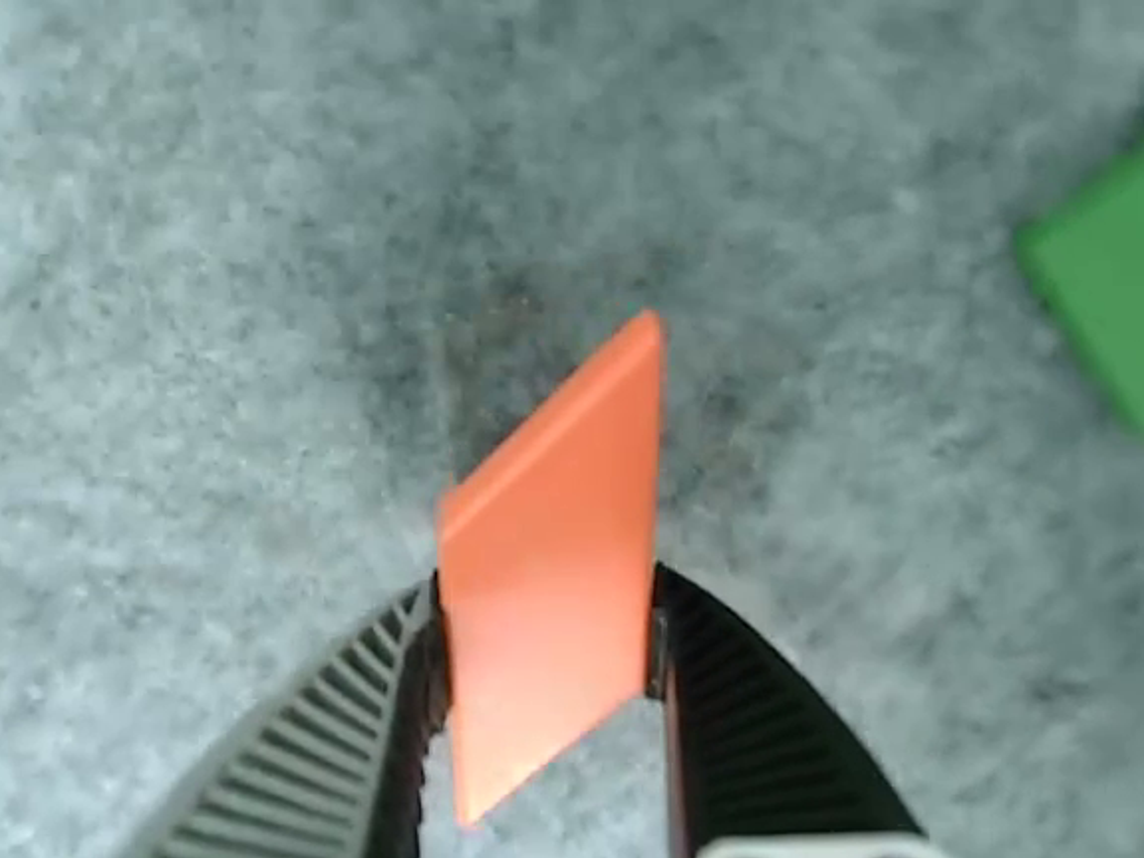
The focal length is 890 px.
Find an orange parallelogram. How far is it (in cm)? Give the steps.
Pixel: (547, 535)
Endpoints: (439, 562), (653, 572)
Span in the image = √((653 − 439)² + (572 − 562)²) = 214 px
Physical span ≈ 2.7 cm
Distance = focal length × physical span / span in the image = 890 × 2.7 / 214 = 11.2 cm
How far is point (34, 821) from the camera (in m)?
0.16
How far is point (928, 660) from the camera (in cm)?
14.8
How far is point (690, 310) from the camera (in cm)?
12.3
